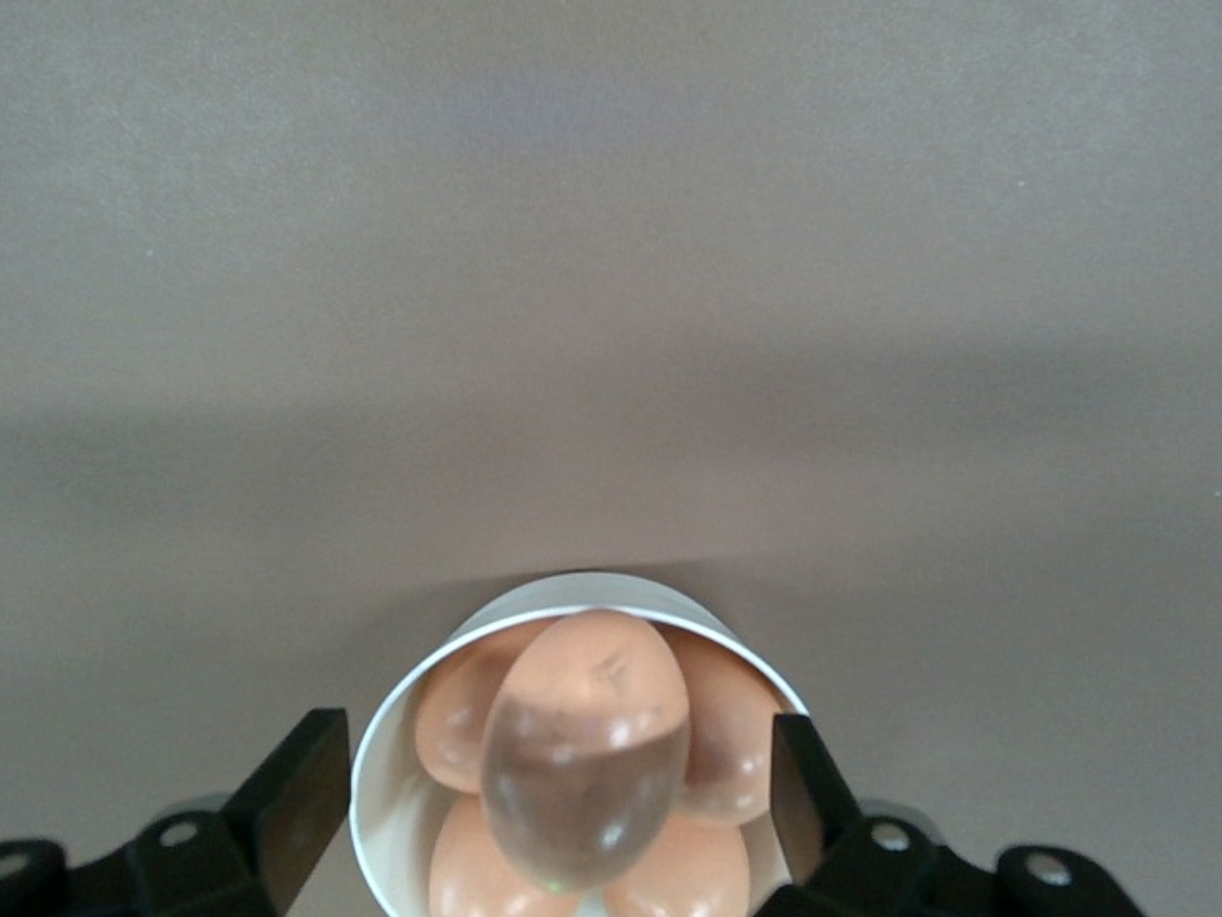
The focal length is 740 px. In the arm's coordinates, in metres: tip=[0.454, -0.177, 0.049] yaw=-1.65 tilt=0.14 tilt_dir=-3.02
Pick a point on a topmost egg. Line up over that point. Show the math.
Topmost egg: at (585, 736)
Where the gripper would land: (567, 730)
Offset right in the image ≈ 0.004 m
Offset up in the image ≈ 0.009 m
Image right, in the arm's axes = (cos(yaw), sin(yaw)) = (cos(-1.65), sin(-1.65)) = (-0.079, -0.997)
Image up, in the arm's axes = (-sin(yaw), cos(yaw)) = (0.997, -0.079)
Move = offset right * image right + offset up * image up = 0.004 * (-0.079, -0.997) + 0.009 * (0.997, -0.079) = (0.009, -0.005) m
New position = tip + move = (0.454, -0.177) + (0.009, -0.005) = (0.463, -0.182) m
Length of the move = sqrt(0.009^2 + (-0.005)^2) = 0.010 m
Lined up to begin with (within 0.02 m)? 0.010 < 0.02, so yes
